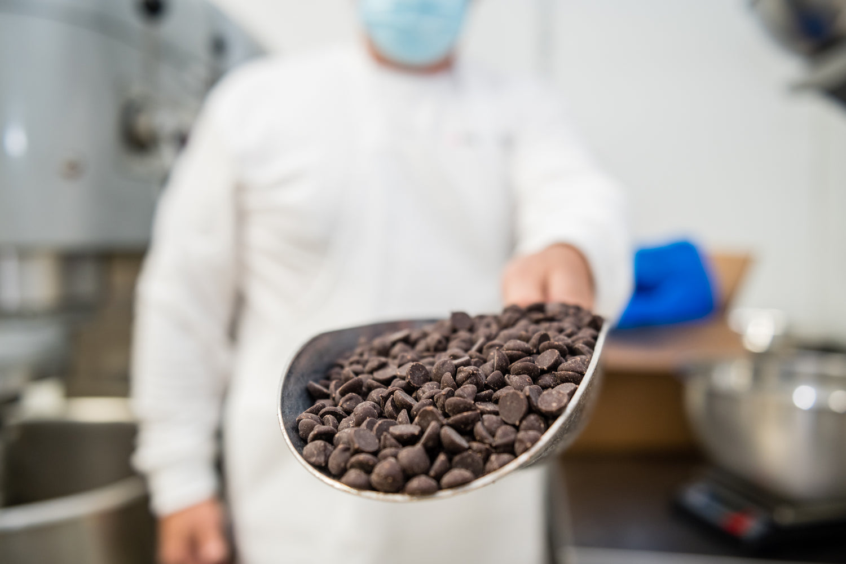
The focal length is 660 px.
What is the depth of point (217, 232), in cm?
82.9
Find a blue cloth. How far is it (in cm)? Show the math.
Position in the image: (668, 286)
Opposite edges: (622, 328), (701, 257)
Span in the image = √((701 − 622)² + (328 − 257)²) = 106 px
Actual span ≈ 19.0 cm
Depth = focal length × actual span ÷ span in the image = 660 × 19.0 ÷ 106 = 118.3 cm
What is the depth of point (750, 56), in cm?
156.7
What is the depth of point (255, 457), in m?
0.827
